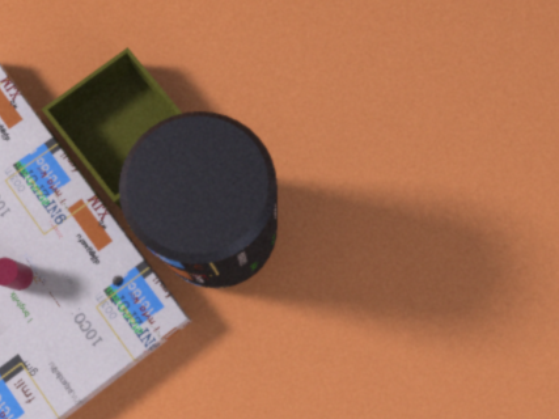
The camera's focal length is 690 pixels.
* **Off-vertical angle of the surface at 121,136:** 90°
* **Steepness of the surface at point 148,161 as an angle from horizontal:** 0°
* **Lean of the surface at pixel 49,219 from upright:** 90°
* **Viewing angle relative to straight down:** 13°
